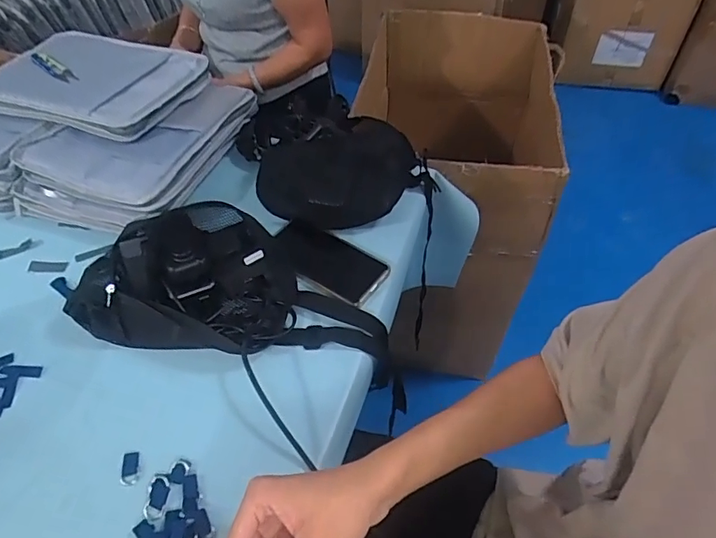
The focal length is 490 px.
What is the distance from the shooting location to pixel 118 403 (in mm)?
519

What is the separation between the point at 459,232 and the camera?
91.1 cm

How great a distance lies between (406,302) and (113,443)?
69.6 cm

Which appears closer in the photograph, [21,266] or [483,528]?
[483,528]

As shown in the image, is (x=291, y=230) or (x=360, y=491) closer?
(x=360, y=491)

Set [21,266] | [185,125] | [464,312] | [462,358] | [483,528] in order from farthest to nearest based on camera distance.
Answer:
1. [462,358]
2. [464,312]
3. [185,125]
4. [21,266]
5. [483,528]

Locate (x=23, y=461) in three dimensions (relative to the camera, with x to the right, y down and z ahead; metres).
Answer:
(-0.333, 0.191, 0.484)

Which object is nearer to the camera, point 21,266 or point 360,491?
point 360,491

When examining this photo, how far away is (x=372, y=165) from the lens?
674 millimetres

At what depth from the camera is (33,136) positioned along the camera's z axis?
0.712 meters

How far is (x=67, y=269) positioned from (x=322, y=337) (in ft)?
1.194

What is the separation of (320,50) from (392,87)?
0.842 ft

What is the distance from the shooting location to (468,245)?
3.078ft

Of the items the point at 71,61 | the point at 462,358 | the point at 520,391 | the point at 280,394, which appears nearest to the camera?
the point at 520,391

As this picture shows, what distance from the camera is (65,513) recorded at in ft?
1.475

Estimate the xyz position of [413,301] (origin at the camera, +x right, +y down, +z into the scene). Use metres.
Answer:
(0.122, 0.073, 1.083)

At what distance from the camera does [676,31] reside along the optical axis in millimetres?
2041

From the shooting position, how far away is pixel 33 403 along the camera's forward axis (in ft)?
1.723

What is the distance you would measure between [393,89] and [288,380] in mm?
976

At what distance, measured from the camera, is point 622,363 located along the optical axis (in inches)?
14.55

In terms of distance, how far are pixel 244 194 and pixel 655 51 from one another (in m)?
2.200

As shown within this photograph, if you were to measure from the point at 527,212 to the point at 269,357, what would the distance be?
57.2 cm

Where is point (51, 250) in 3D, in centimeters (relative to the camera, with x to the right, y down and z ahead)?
(-42.0, -2.5, 66.9)
